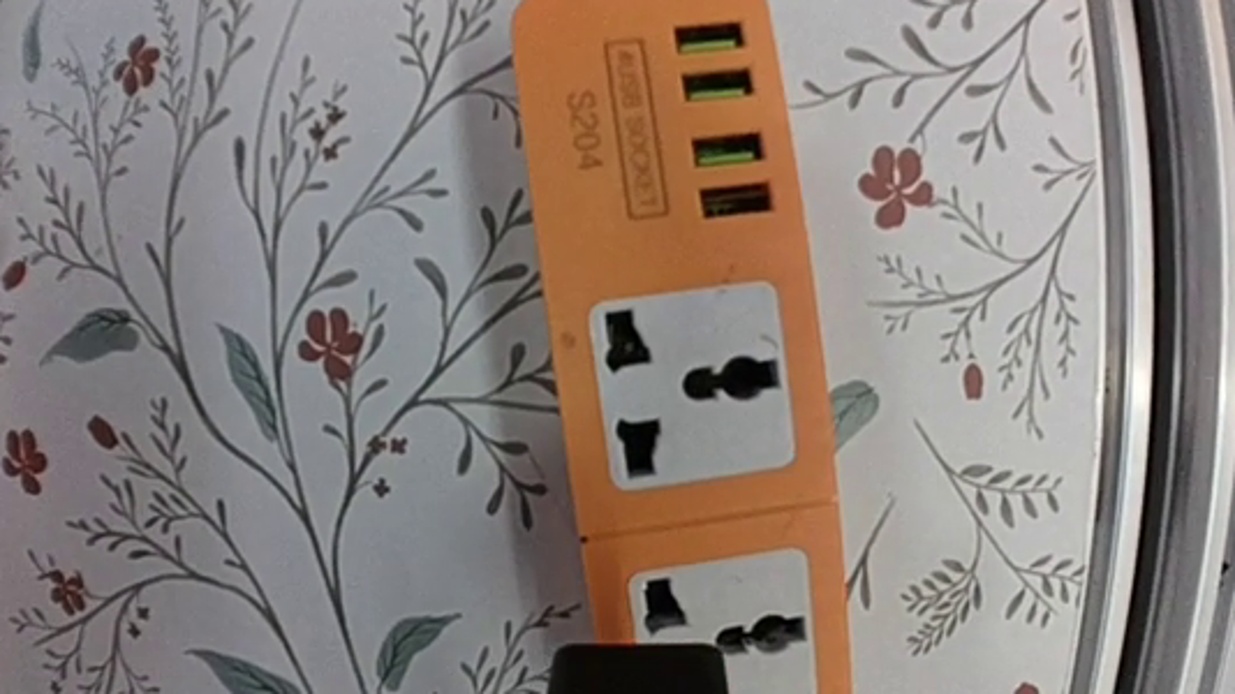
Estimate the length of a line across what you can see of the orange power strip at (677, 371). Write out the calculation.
Physical size ≈ 4.8 cm
Endpoints: (558, 388), (821, 352)
Size in pixels = √((821 - 558)² + (388 - 352)²) = 265 px
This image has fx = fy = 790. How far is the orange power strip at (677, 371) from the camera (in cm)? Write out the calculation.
Distance = focal length × physical size / size in pixels = 790 × 4.8 / 265 = 14.3 cm
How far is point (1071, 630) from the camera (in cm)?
18.0
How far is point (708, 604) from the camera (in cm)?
14.2
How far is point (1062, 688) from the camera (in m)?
0.181
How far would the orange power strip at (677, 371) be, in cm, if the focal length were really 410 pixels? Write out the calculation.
Distance = focal length × physical size / size in pixels = 410 × 4.8 / 265 = 7.4 cm
